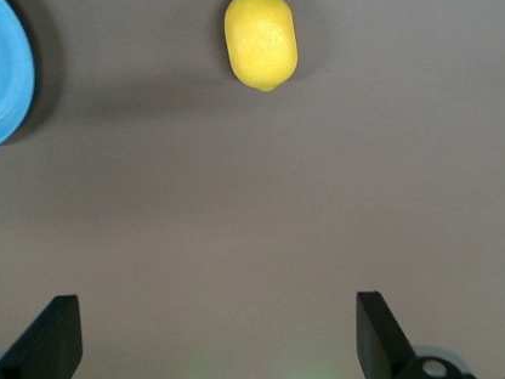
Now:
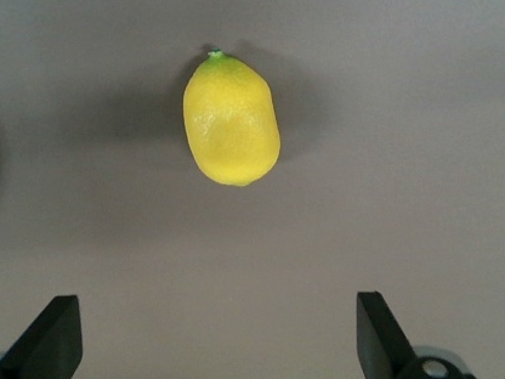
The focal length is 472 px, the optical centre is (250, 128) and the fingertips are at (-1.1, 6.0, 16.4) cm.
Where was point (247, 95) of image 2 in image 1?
[276, 12]
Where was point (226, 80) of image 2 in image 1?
[260, 0]
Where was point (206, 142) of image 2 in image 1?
[243, 48]
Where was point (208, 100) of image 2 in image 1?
[246, 14]
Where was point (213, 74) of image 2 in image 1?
out of view
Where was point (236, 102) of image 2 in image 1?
[268, 16]
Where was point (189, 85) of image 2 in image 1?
[231, 5]
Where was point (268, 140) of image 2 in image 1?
[290, 49]
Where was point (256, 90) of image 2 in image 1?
[283, 9]
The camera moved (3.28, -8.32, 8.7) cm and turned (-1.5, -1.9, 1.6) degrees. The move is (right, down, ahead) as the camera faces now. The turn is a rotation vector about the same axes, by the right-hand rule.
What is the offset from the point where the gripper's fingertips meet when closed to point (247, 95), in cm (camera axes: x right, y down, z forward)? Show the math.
Same point in image 1: (276, 12)
Lens distortion: small
Without the rotation = (276, 12) rotated by (1.5, 1.9, -1.6) degrees = (289, -2)
Shift in y = -2 − 95 = -97 px
Pixels from centre = -2 − 128 = -130 px
Depth = (focal length × move down − pixels from centre × move ahead) ÷ shift = (472 × (-8.32) − (-130) × 8.7) ÷ (-97) = (-3927.04 − (-1131)) ÷ (-97) = -2796.04 ÷ (-97) = 28.8 cm
Right of the camera = (x − centre x) × depth ÷ focal length = (247 − 250) × 28.8 ÷ 472 = -0.2 cm
Down from the camera = (y − centre y) × depth ÷ focal length = (95 − 128) × 28.8 ÷ 472 = -2.0 cm
From the fingertips = (right, down, depth) − fingertips = (-0.2, -2.0, 28.8) − (-1.1, 6.0, 16.4) = (0.9, -8.0, 12.4) cm
Would closing now pinch that exact spot? no
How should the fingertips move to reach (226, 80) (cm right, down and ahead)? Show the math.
Same point in image 1: (260, 0)
Lens distortion: small
Without the rotation = (260, 0) rotated by (1.5, 1.9, -1.6) degrees = (272, -14)
Shift in y = -14 − 80 = -94 px
Pixels from centre = -14 − 128 = -142 px
Depth = (focal length × move down − pixels from centre × move ahead) ÷ shift = (472 × (-8.32) − (-142) × 8.7) ÷ (-94) = (-3927.04 − (-1235.4)) ÷ (-94) = -2691.64 ÷ (-94) = 28.6 cm
Right of the camera = (x − centre x) × depth ÷ focal length = (226 − 250) × 28.6 ÷ 472 = -1.5 cm
Down from the camera = (y − centre y) × depth ÷ focal length = (80 − 128) × 28.6 ÷ 472 = -2.9 cm
From the fingertips = (right, down, depth) − fingertips = (-1.5, -2.9, 28.6) − (-1.1, 6.0, 16.4) = (-0.4, -8.9, 12.2) cm
Would closing now pinch that exact spot? no
